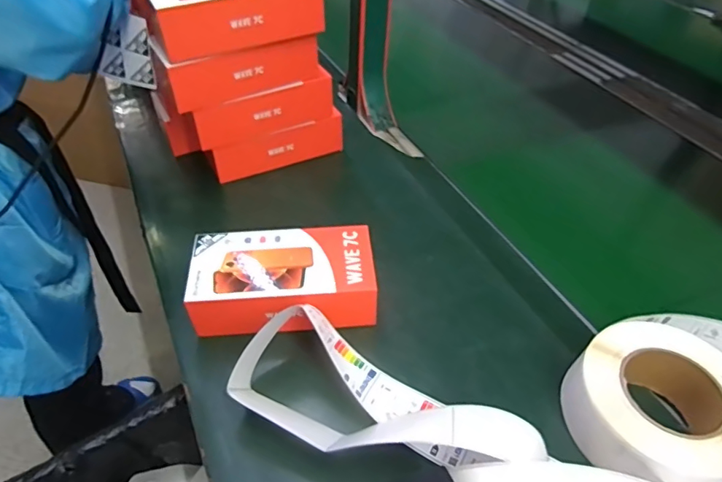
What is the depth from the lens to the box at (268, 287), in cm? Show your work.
Opposite edges: (185, 286), (376, 275)
True span across the view: about 19.6 cm
Span in the image = sqrt((376 - 185)^2 + (286 - 275)^2) = 191 px
Focal length: about 500 px
Distance from the camera = focal length * true span / span in the image = 500 * 19.6 / 191 = 51.3 cm
